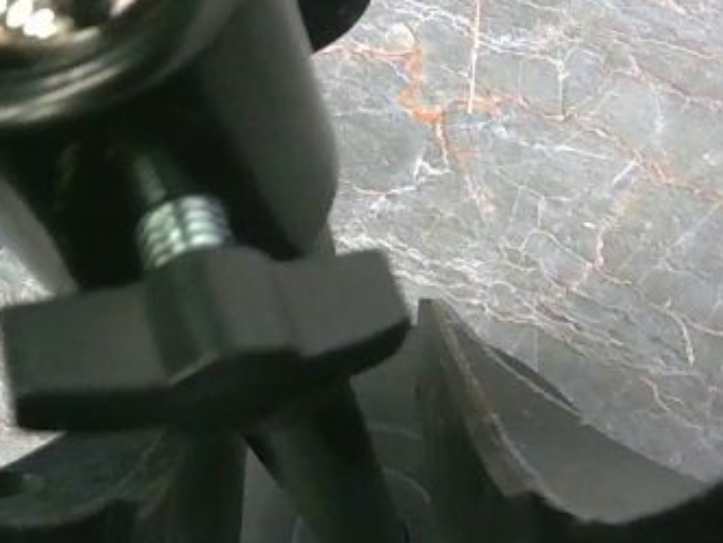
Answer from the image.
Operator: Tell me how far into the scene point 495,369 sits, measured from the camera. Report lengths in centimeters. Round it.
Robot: About 11 cm.
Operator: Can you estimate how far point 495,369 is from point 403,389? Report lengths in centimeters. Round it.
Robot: It comes to 9 cm.
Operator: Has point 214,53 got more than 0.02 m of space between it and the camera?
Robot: Yes.
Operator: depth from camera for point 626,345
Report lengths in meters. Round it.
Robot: It's 0.22 m away.
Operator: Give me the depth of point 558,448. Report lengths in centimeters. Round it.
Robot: Depth: 9 cm.
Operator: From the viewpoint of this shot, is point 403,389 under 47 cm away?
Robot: Yes.
